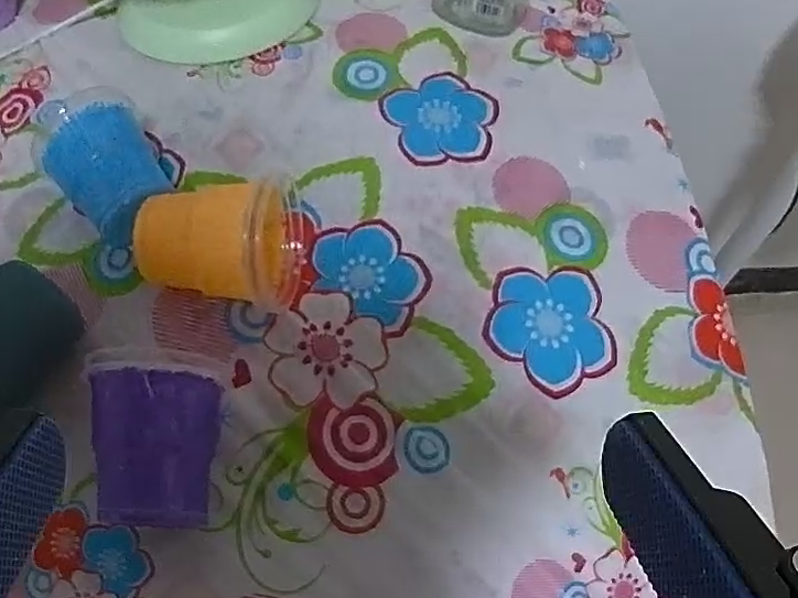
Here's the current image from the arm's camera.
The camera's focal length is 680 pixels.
Q: If this photo were turned upside down, which would then appear higher in it: the purple cup at (159,443) or the blue cup at (103,163)? Format: JSON
A: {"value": "the purple cup"}
Q: If your eyes travel down the frame, which of the blue cup at (103,163) or the purple cup at (159,443) is the final one they meet? Format: JSON
A: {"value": "the purple cup"}
Q: Sweeping sideways from the photo's centre, which direction gets you to the edge without ever passing the blue cup at (103,163), right or left? Format: JSON
A: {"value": "right"}
